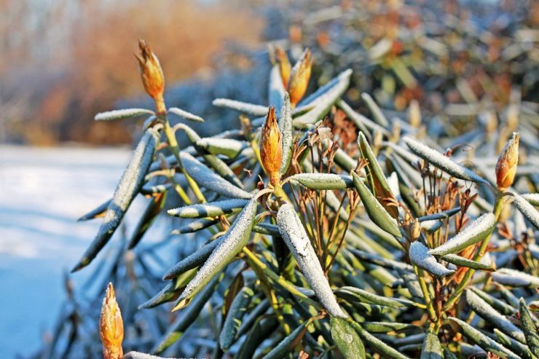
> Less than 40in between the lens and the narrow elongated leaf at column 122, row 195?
yes
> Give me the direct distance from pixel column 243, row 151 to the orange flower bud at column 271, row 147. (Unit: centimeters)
13.4cm
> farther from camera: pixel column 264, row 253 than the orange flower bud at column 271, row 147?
yes
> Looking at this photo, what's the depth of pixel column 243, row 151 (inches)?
22.2in
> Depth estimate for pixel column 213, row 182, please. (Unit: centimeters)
48.6cm
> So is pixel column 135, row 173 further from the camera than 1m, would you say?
no
